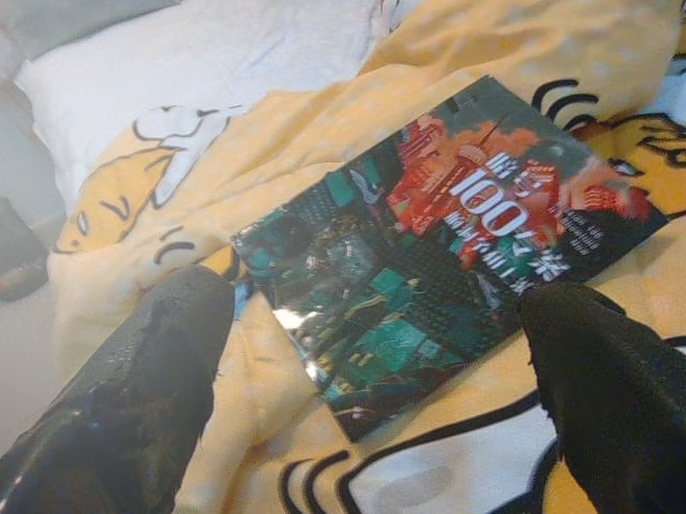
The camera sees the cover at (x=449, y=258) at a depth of 24 cm.
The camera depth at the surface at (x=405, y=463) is 19 cm.
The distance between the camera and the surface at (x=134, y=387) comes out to 6 cm.
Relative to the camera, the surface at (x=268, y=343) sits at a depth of 23 cm.
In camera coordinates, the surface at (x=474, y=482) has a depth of 17 cm.
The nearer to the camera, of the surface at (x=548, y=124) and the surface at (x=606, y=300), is the surface at (x=606, y=300).
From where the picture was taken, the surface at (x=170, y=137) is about 48 cm away.
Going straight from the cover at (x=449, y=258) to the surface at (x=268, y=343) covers 11 cm.
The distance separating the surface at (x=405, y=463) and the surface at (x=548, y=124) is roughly 21 cm.
